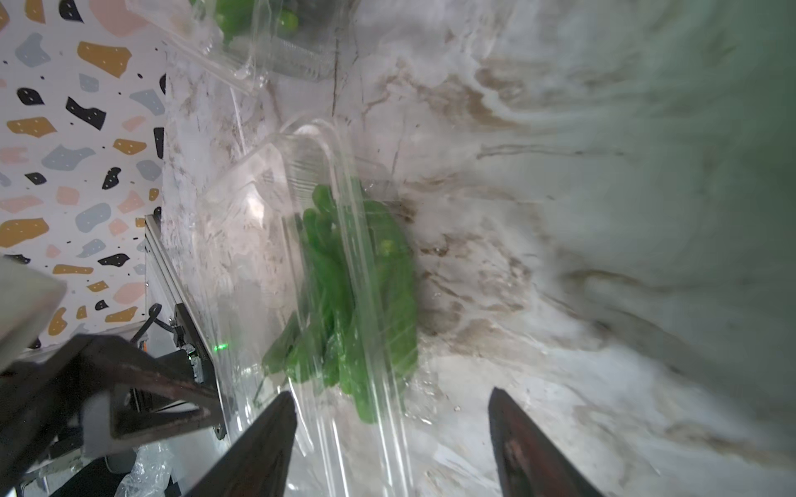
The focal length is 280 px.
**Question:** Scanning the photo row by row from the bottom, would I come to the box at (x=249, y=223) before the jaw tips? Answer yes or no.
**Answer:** no

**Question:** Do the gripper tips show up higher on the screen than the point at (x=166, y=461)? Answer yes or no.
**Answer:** yes

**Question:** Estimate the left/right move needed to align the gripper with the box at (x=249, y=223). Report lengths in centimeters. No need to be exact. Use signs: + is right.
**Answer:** -14

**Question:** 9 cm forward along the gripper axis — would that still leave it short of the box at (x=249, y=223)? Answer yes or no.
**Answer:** yes

